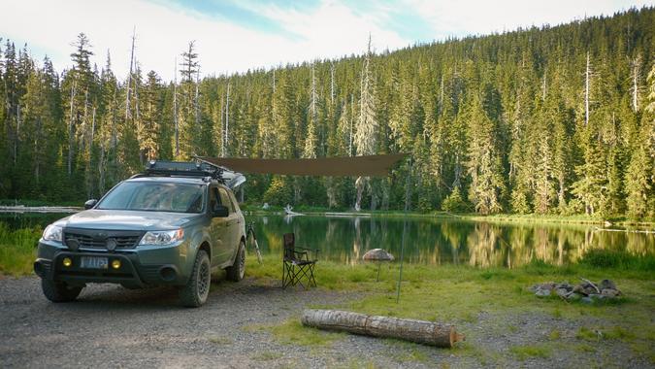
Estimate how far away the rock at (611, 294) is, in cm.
885.5
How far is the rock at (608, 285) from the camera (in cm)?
941.4
